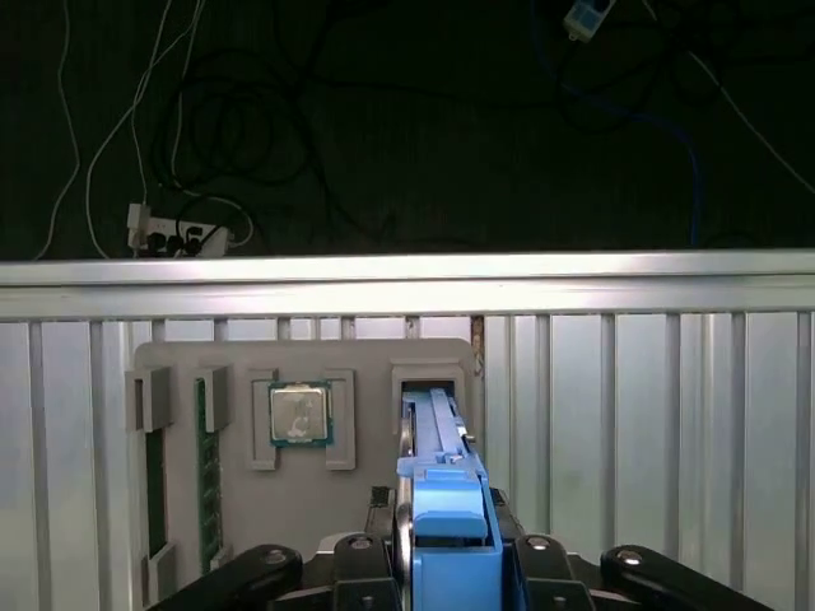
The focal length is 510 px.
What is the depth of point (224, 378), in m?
0.295
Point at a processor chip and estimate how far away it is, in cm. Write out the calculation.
Position in the image: (298, 415)
Edges: (299, 383), (301, 444)
Size in the image = √((301 - 299)² + (444 - 383)²) = 61 px
Real size ≈ 3.6 cm
Depth = focal length · real size / size in the image = 510 · 3.6 / 61 = 30.1 cm
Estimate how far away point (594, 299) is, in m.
0.304
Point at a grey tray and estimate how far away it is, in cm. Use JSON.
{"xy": [306, 363], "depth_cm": 29.9}
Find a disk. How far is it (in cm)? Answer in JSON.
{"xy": [446, 495], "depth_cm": 11.9}
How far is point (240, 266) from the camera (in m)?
0.309
